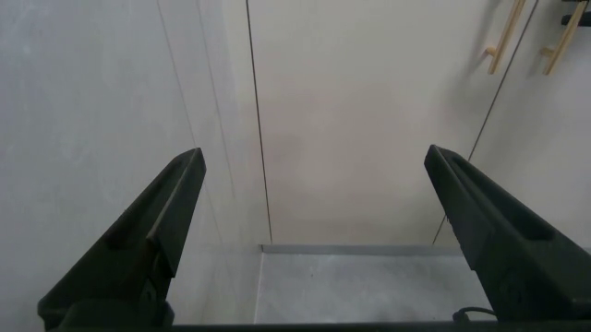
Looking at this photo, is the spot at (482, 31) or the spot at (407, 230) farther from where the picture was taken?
From the camera's viewpoint, the farther of the spot at (482, 31) and the spot at (407, 230) is the spot at (407, 230).
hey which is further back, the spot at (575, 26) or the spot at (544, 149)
Ranking the spot at (575, 26) and the spot at (544, 149) by depth, the farther comes out as the spot at (544, 149).
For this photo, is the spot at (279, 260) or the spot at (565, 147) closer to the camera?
When the spot at (279, 260) and the spot at (565, 147) are compared by distance to the camera, the closer is the spot at (565, 147).
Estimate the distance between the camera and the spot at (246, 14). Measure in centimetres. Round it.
The camera sees the spot at (246, 14) at a depth of 44 cm.
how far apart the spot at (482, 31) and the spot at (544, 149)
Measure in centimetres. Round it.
As the crow flies, the spot at (482, 31) to the spot at (544, 149) is 29 cm.
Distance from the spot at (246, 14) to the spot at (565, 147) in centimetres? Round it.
The vector from the spot at (565, 147) to the spot at (246, 14) has a length of 62 cm.
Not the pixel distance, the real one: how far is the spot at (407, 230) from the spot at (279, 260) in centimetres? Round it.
The estimated distance from the spot at (279, 260) to the spot at (407, 230) is 36 cm.
